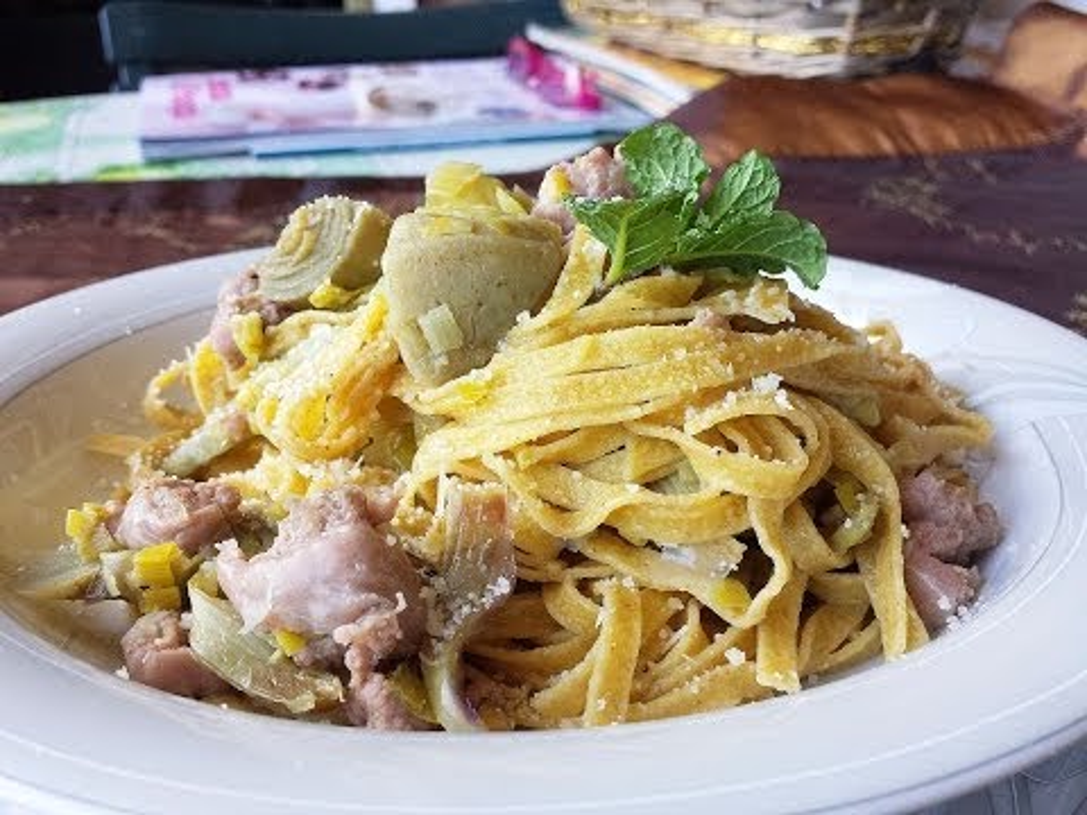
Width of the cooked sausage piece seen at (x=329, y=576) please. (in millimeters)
38mm
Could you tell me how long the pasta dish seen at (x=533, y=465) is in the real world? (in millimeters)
192mm
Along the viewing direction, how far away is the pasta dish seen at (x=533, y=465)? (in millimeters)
445mm
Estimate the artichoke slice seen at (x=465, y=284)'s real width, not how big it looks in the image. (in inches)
1.3in
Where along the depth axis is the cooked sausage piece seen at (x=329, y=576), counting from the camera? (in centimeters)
40.3cm
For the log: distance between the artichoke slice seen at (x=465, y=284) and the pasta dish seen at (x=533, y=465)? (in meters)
0.040m
